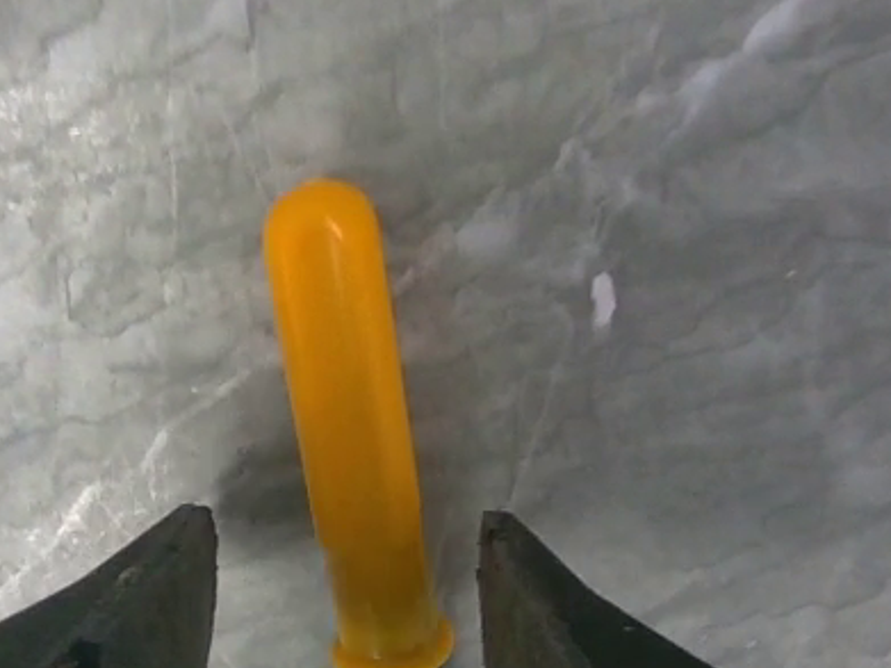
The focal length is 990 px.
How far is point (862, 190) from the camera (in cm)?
14.0
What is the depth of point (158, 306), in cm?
14.7
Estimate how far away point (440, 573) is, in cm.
16.1
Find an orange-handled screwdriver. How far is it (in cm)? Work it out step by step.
Location: (320, 229)
Opposite edges: (329, 572), (426, 556)
Span in pixels = √((426 - 329)² + (572 - 556)²) = 98 px
Physical span ≈ 1.4 cm
Depth = focal length · physical span / span in pixels = 990 · 1.4 / 98 = 14.1 cm
